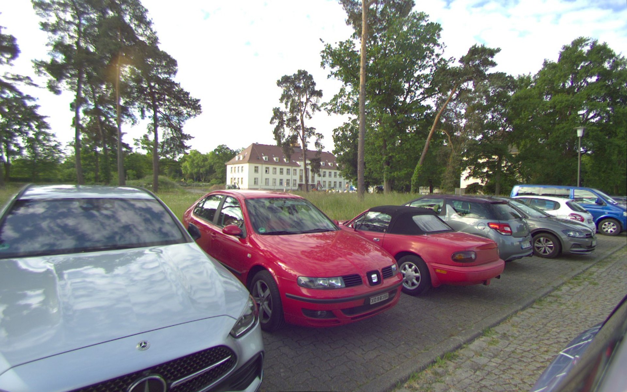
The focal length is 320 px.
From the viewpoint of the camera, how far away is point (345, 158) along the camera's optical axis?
72.8 metres

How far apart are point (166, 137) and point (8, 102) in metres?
18.1

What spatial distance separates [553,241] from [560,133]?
189 ft

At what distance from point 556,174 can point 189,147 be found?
57061mm

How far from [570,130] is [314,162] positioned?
4049 centimetres

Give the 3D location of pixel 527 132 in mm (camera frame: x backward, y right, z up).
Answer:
(-47851, 32256, 8528)

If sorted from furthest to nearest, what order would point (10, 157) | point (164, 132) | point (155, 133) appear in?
1. point (10, 157)
2. point (164, 132)
3. point (155, 133)

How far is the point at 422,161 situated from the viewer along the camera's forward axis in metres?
43.9

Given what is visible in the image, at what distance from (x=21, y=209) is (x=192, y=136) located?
4666 cm

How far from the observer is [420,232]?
496 centimetres

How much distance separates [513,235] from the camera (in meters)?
6.34

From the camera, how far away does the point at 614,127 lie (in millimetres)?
53440

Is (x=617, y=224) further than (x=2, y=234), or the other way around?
(x=617, y=224)

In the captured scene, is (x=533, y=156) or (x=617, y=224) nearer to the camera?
(x=617, y=224)

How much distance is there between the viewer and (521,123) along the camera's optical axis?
161ft

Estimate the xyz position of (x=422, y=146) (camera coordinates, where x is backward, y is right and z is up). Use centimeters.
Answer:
(-4369, 1521, 593)

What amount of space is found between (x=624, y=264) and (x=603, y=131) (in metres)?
57.7

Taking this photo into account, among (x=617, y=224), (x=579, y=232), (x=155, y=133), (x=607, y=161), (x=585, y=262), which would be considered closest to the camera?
(x=585, y=262)

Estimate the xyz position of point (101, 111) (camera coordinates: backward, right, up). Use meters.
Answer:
(-46.92, -30.04, 11.24)

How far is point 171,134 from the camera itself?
149 feet

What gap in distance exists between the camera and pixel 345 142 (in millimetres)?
72103

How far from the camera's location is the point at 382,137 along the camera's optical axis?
150 feet

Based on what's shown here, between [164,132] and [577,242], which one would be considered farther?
[164,132]
